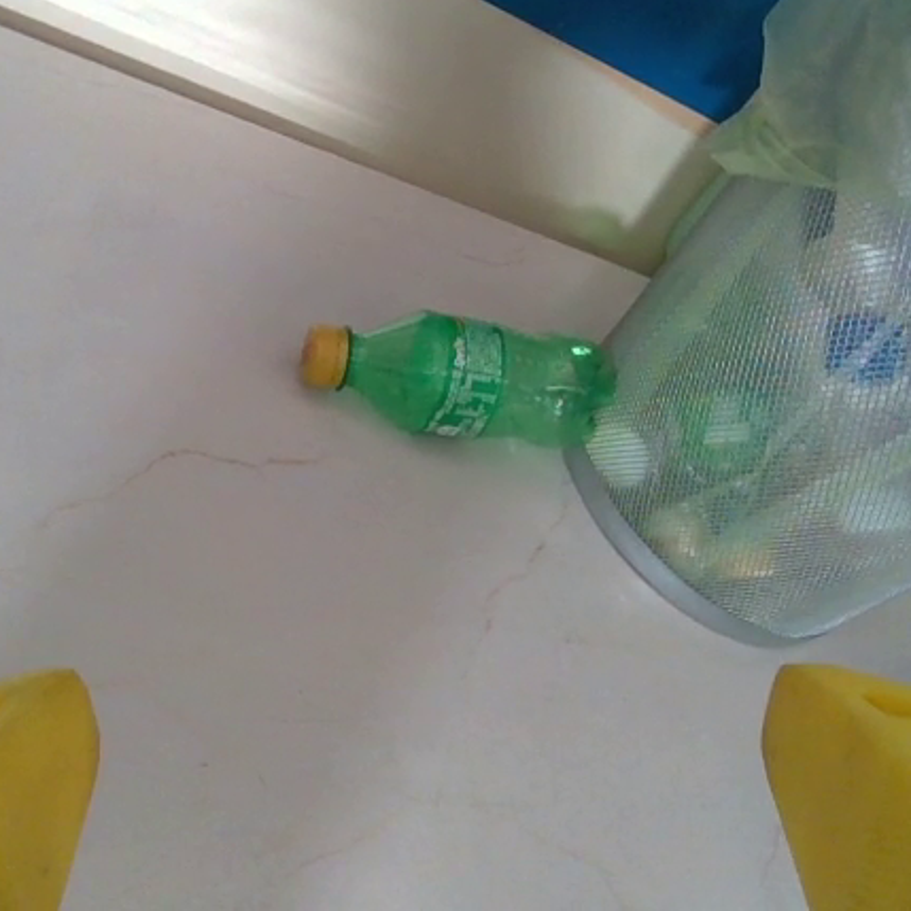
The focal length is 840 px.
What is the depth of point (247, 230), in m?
0.481
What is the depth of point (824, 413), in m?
0.362
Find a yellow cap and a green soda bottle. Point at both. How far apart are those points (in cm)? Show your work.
Yellow cap: pixel (325, 342), depth ≈ 40.1 cm
Green soda bottle: pixel (440, 374), depth ≈ 39.9 cm
Offset across the image ≈ 5.7 cm
Depth offset = 40.1 - 39.9 = 0.2 cm
Total distance = sqrt(offset across the image^2 + depth offset^2) = sqrt(5.7^2 + 0.2^2) = 5.7 cm
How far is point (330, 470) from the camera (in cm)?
38.9
